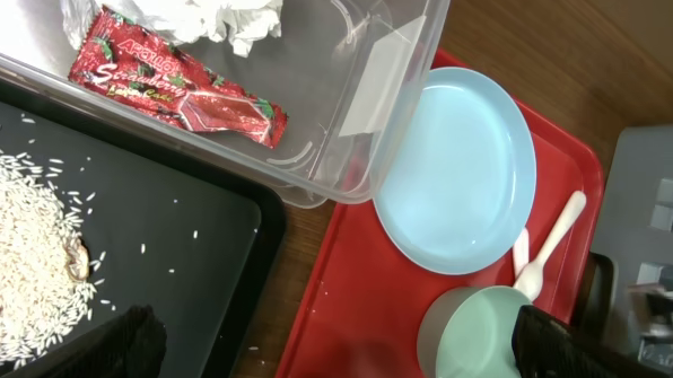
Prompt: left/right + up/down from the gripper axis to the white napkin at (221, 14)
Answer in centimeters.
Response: Left 7.8 centimeters, then up 7.4 centimeters.

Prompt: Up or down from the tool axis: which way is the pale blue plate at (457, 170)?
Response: Down.

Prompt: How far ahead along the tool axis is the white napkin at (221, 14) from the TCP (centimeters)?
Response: ~19.9 centimeters.

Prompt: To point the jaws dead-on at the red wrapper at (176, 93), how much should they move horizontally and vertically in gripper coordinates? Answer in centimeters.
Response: Left 10.9 centimeters, then up 2.6 centimeters.

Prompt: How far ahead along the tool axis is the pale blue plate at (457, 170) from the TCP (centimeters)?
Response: ~25.1 centimeters.

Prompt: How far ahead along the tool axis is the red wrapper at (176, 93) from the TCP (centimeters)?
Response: ~17.9 centimeters.

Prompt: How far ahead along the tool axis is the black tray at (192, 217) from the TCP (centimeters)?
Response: ~15.6 centimeters.

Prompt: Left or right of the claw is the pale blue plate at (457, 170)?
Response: Right.

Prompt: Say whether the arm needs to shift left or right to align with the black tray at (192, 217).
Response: Left.

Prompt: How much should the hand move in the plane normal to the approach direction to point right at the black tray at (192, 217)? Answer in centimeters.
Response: Left 10.4 centimeters, then down 5.6 centimeters.

